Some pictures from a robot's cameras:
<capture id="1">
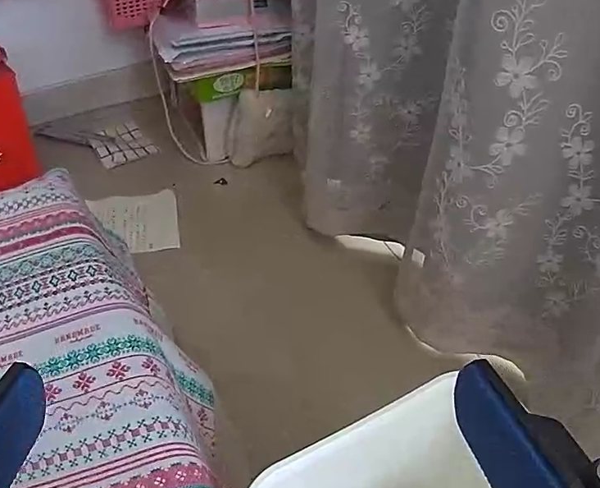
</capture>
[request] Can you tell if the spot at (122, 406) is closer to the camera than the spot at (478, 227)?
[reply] Yep.
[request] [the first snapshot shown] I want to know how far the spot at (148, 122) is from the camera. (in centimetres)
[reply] 116.6
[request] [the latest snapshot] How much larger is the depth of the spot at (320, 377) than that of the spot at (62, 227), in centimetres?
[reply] 20.0
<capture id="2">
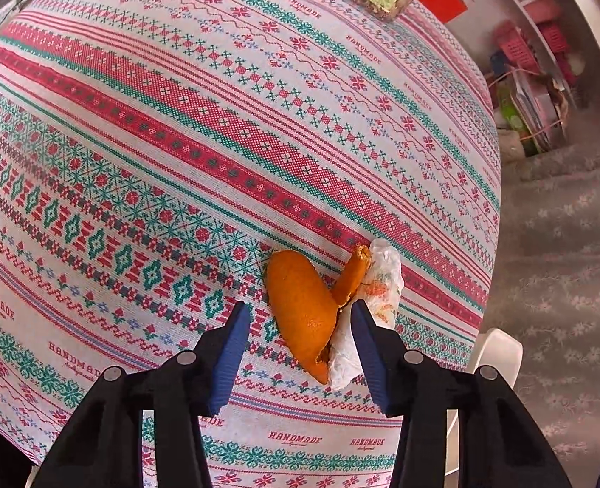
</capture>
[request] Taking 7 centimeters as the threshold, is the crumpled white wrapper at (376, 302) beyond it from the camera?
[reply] Yep.
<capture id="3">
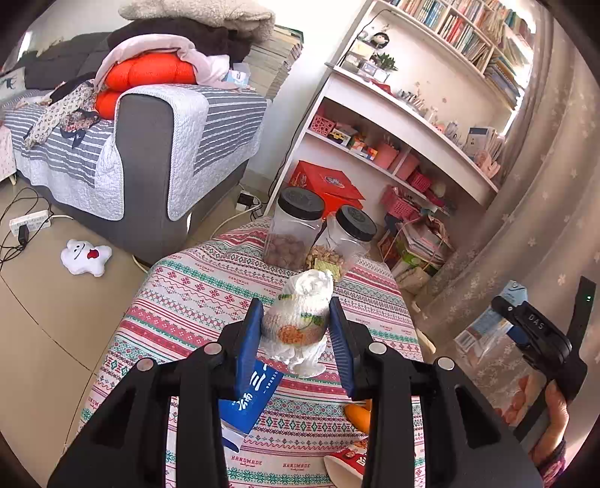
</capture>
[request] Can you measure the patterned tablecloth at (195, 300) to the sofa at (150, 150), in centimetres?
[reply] 32.3
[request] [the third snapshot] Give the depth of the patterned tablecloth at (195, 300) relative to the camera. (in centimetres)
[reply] 35.4
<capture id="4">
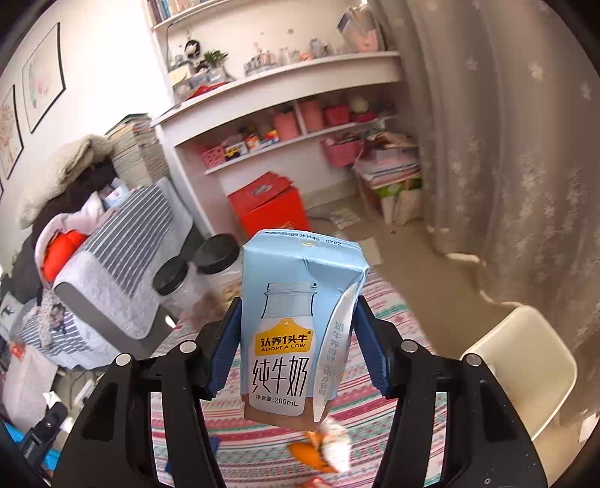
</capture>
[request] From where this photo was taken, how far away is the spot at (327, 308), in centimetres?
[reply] 9.6
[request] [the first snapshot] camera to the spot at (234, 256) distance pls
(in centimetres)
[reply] 84.0
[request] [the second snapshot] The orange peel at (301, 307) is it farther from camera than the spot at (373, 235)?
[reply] Nope.
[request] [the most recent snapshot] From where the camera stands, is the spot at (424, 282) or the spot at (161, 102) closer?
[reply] spot at (424, 282)
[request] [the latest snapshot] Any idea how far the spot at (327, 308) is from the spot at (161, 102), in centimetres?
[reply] 124.0
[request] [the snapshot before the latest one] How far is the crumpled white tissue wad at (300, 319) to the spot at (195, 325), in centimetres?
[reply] 27.7
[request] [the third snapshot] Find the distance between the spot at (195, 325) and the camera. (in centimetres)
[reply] 32.2
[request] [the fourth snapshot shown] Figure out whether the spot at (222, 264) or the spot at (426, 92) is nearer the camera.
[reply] spot at (222, 264)
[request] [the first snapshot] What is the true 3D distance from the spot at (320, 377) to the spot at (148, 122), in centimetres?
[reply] 79.0
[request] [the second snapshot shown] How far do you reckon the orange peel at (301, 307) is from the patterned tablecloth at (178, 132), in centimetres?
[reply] 12.3
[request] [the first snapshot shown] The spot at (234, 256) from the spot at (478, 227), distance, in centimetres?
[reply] 43.8
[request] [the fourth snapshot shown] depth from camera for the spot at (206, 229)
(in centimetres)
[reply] 123.8
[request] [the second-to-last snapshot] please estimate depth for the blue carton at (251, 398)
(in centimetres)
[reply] 24.0
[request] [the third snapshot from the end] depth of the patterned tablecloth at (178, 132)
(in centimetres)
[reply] 13.2
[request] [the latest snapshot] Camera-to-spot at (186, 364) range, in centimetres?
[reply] 6.5
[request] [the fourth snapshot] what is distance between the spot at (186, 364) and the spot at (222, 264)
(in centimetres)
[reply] 32.8
